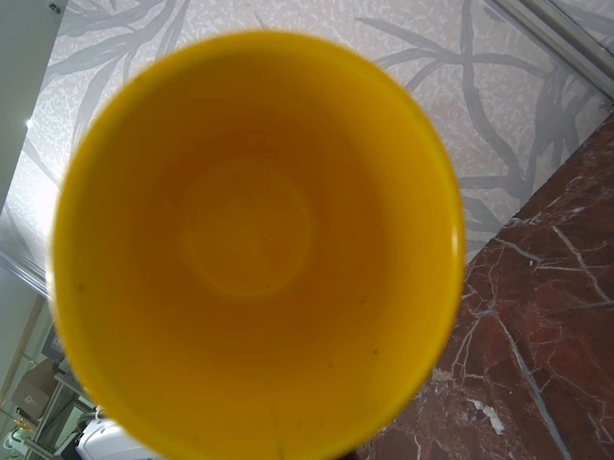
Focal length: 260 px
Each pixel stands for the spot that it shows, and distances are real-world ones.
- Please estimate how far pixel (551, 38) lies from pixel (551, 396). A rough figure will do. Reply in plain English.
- I'd say 517 mm.
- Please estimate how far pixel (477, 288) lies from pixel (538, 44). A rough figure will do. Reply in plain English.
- I'd say 411 mm.
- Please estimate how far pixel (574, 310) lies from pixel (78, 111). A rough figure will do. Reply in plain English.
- I'd say 909 mm.
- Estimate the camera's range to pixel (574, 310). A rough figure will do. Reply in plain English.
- Approximately 344 mm.
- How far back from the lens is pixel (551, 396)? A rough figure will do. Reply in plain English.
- It's roughly 312 mm from the lens.
